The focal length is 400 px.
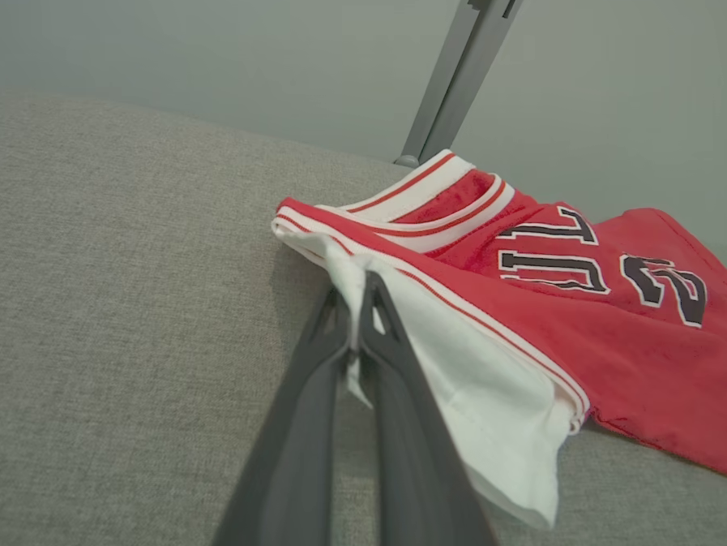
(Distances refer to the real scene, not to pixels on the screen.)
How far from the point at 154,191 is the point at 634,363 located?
290mm

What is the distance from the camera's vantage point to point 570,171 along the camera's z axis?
0.688 m

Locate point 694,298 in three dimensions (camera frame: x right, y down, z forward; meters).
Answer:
(0.213, 0.017, 0.255)

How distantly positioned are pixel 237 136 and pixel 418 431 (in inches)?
11.70

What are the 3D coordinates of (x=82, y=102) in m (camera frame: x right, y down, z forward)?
(-0.219, -0.133, 0.285)

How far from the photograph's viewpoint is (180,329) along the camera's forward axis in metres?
0.170

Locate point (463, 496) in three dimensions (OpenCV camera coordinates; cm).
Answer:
(1.5, 3.3, 5.8)

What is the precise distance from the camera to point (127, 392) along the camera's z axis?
0.480 feet

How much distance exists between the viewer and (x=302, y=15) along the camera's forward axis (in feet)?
1.611

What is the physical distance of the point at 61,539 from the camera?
0.371 feet

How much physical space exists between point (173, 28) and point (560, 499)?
61.9 cm

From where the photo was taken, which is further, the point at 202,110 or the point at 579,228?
the point at 202,110

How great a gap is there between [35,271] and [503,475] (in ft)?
0.696

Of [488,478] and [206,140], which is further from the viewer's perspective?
[206,140]

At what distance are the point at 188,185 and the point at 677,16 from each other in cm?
69.0

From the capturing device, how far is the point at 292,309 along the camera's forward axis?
0.195m

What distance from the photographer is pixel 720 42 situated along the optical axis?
0.557m

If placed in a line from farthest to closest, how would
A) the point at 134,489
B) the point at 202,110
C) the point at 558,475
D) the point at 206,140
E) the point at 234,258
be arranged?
the point at 202,110 → the point at 206,140 → the point at 234,258 → the point at 558,475 → the point at 134,489

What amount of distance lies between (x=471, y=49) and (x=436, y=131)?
122 millimetres

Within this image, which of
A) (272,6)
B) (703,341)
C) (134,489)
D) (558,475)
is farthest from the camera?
(272,6)

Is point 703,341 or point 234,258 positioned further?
point 703,341

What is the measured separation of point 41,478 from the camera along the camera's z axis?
0.121 metres

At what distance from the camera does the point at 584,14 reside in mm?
522
